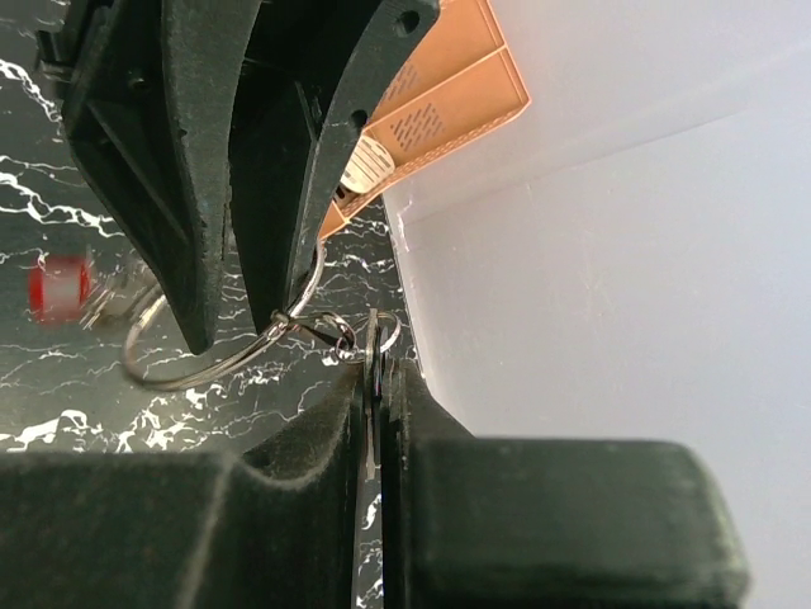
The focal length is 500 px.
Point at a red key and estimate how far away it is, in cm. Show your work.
Pixel: (57, 286)
Endpoints: (60, 255), (60, 321)
Apparent span = 321 - 255 = 66 px
True span ~ 6.0 cm
Distance from the camera = focal length * true span / apparent span = 500 * 6.0 / 66 = 45.5 cm
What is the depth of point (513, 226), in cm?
74.2
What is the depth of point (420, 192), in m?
0.831
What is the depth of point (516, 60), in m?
0.720
